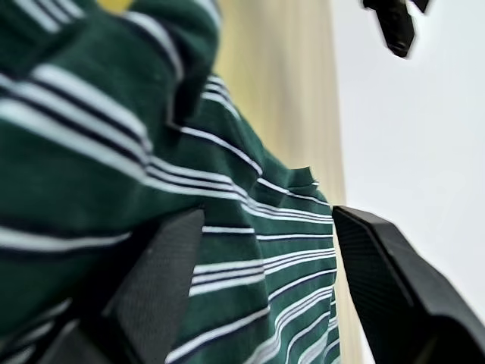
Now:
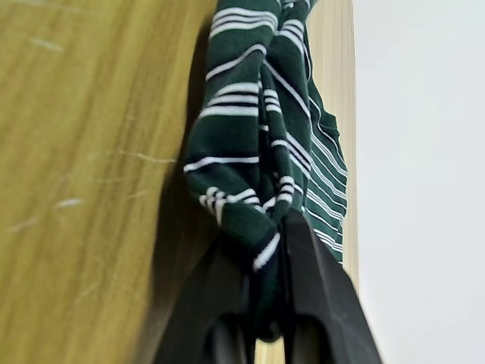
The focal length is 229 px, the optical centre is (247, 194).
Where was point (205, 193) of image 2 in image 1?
moved
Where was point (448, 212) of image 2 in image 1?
[443, 246]
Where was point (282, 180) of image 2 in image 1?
moved
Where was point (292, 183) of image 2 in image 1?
moved
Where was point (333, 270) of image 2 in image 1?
on the gripper
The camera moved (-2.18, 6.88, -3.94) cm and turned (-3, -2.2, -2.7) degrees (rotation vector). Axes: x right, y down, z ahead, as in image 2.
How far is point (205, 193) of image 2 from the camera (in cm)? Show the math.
Match in image 1: it moved, so can't triangulate
Depth by eye ≈ 7.1 cm
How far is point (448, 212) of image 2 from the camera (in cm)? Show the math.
Match in image 1: (443, 246)
Lens distortion: small
Corrected for the turn = (443, 246) rotated by (3, 2.2, 2.7) degrees = (454, 245)
Parallax in y = 245 − 212 = 33 px
Pixels from centre = 245 − 194 = 51 px
Depth = (focal length × move down − pixels from centre × move ahead) ÷ parallax = (229 × 6.88 − 51 × (-3.94)) ÷ 33 = (1575.52 − (-200.94)) ÷ 33 = 1776.46 ÷ 33 = 53.8 cm
